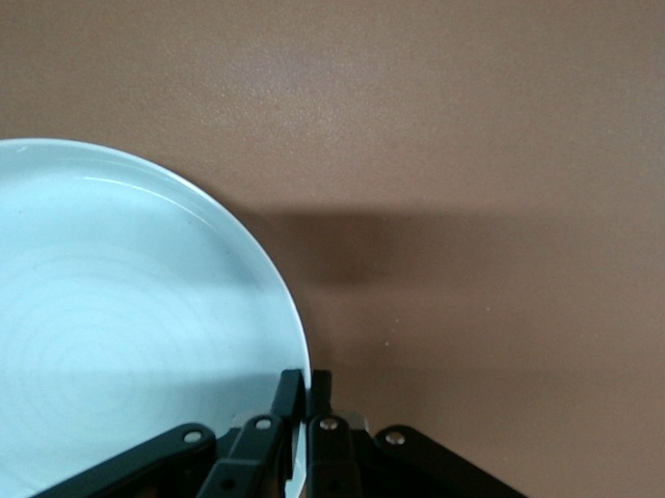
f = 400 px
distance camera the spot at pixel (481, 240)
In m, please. approx. 0.158 m
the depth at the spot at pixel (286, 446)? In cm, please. approx. 12.1 cm
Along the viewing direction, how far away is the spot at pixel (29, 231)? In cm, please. approx. 14.8 cm
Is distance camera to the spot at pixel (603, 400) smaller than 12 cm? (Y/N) N
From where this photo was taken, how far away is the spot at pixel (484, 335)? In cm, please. approx. 16.5 cm
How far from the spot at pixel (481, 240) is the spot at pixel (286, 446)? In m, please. approx. 0.103 m
